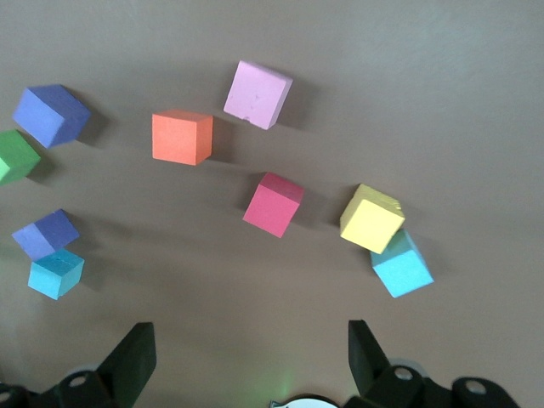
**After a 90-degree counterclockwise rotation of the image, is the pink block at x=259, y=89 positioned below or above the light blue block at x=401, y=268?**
Below.

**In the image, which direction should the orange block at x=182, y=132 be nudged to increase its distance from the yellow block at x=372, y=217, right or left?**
Left.

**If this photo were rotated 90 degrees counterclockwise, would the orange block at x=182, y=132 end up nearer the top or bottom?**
Bottom.

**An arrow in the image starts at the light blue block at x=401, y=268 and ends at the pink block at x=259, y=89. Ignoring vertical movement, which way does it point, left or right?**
Left.

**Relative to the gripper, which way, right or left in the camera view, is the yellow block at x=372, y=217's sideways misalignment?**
Right.

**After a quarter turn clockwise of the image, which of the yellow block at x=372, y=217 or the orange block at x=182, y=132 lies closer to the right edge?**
The orange block.

